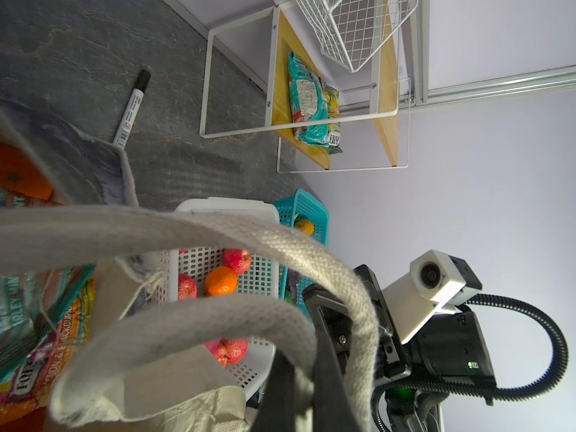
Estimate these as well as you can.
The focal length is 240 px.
[INFO] point column 148, row 360-point column 445, row 278 closer to camera: Point column 148, row 360
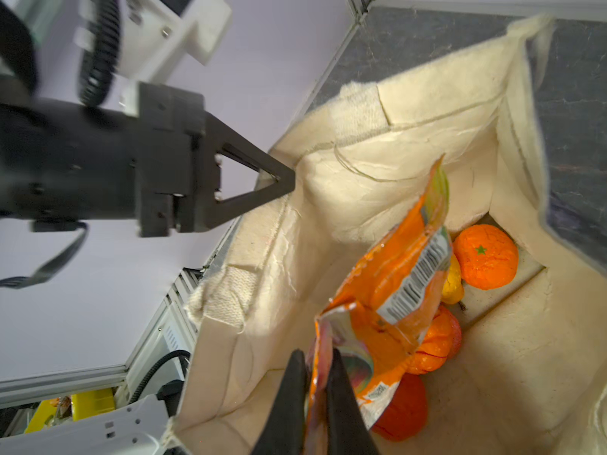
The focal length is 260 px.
[INFO] point column 193, row 399-point column 508, row 57 closer to camera: Point column 508, row 57
